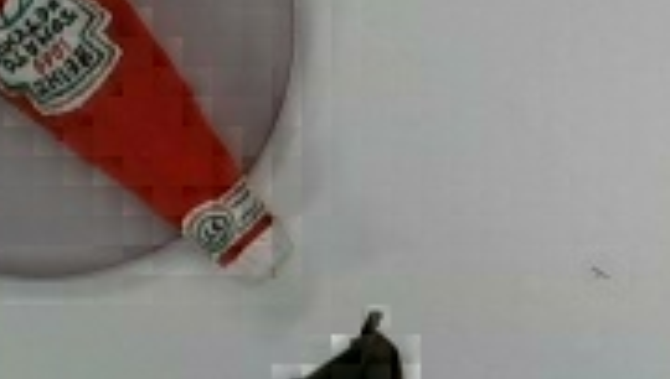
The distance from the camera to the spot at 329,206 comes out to 54.9 cm.
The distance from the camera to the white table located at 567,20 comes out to 55.2 cm.
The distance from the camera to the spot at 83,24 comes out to 48.1 cm.
